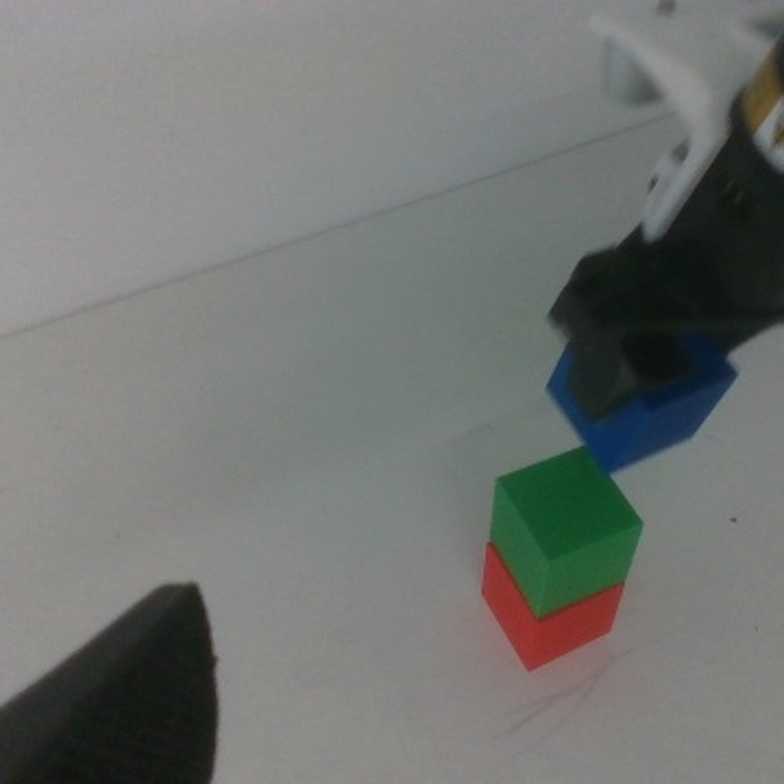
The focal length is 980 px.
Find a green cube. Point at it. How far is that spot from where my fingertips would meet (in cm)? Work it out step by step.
Where the fingertips would meet: pixel (522, 649), depth: about 11.9 cm
Green cube: pixel (565, 523), depth: about 43.9 cm
Forward = object depth - fingertip depth = 43.9 - 11.9 = 32.0 cm
Right of the fingertips: about 3.0 cm
Down from the fingertips: about 2.8 cm
Distance = sqrt(forward^2 + right^2 + down^2) = sqrt(32.0^2 + 3.0^2 + 2.8^2) = 32.3 cm
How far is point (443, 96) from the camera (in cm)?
71.9
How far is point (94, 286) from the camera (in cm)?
66.1
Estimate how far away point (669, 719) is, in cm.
49.6
